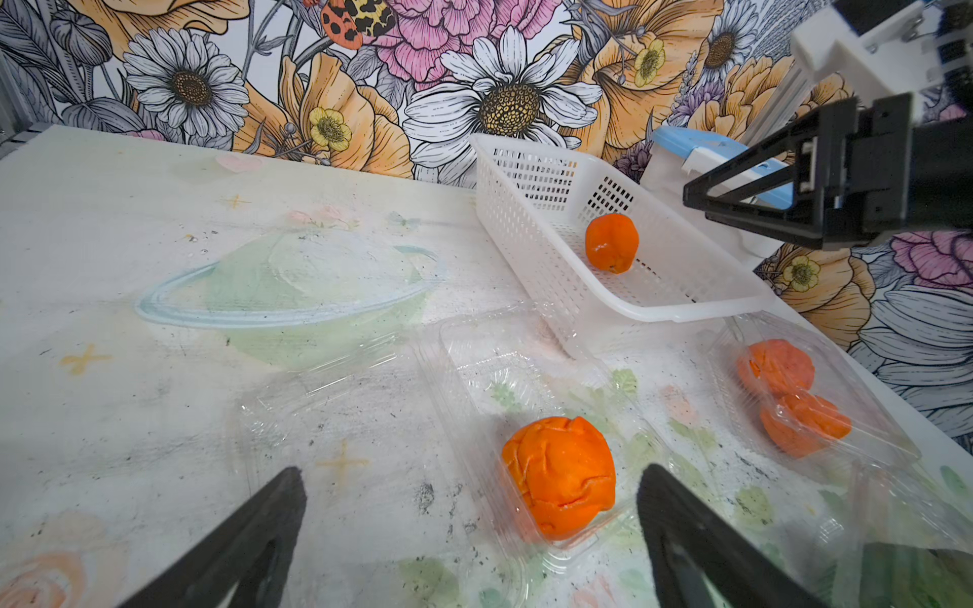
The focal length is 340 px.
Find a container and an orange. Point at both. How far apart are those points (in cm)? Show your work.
Container: pixel (545, 188), depth ≈ 55.3 cm
Orange: pixel (559, 461), depth ≈ 20.3 cm
Difference across the image ≈ 26.2 cm
Depth difference = 55.3 − 20.3 = 35.0 cm
Total distance = √(difference across the image² + depth difference²) = √(26.2² + 35.0²) = 43.7 cm
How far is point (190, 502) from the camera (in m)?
0.184
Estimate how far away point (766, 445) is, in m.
0.338
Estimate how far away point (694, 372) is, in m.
0.385
